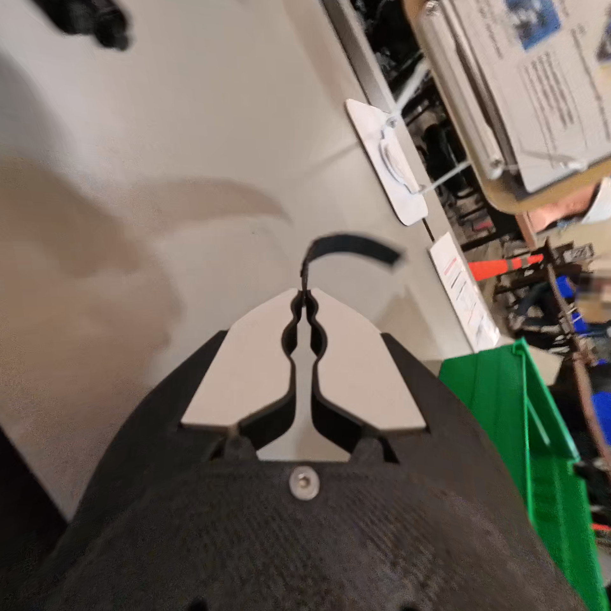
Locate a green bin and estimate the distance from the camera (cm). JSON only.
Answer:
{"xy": [516, 430], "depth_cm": 23.6}

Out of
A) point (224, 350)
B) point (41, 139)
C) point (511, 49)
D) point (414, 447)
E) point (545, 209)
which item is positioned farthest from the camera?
point (545, 209)

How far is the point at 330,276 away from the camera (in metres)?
0.269

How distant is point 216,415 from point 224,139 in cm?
23.9

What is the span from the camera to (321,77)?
15.05 inches

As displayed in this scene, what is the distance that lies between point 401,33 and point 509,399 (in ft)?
6.669

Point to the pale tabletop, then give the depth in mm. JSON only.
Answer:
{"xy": [198, 132], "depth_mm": 207}

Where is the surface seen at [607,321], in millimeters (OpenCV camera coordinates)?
(3717, 201, 3150)

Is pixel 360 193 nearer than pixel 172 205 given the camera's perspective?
No

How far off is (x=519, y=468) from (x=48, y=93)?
41.1 centimetres

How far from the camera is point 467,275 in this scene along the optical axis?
2.018ft

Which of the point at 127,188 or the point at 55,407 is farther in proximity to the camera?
the point at 127,188

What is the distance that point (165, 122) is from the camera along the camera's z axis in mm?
190

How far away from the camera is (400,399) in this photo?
0.238 feet

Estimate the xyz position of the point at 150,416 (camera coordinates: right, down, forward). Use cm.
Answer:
(-4.0, 2.9, 6.6)

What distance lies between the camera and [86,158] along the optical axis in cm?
14.9

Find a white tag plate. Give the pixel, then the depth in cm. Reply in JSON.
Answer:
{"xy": [387, 162], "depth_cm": 44.2}

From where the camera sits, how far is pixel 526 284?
378.1 centimetres

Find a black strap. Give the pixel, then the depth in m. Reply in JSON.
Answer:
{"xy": [350, 249], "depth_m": 0.219}

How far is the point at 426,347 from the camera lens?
0.375 m

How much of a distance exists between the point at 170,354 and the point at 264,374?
9.8 cm
